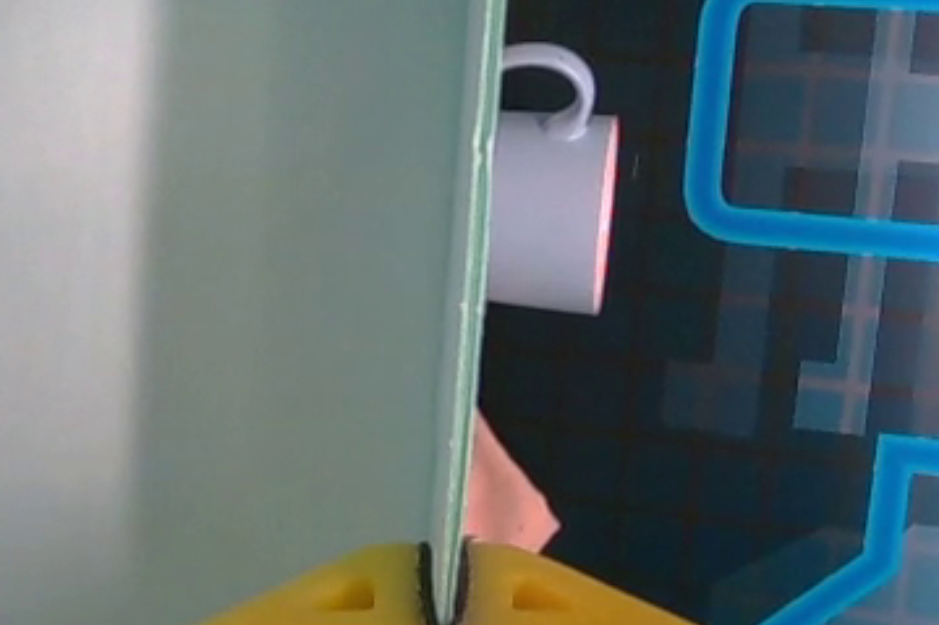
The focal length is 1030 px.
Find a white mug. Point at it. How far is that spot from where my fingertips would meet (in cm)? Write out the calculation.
Where the fingertips would meet: at (445, 600), depth ≈ 9.3 cm
White mug: at (558, 158), depth ≈ 39.7 cm
Forward = object depth - fingertip depth = 39.7 - 9.3 = 30.4 cm
Right of the fingertips ≈ 4.8 cm
Down from the fingertips ≈ -5.8 cm
Total distance = √(forward² + right² + down²) = √(30.4² + 4.8² + (-5.8)²) = 31.3 cm
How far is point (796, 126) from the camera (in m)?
0.49
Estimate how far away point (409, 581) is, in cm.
8.1
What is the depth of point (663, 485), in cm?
51.5
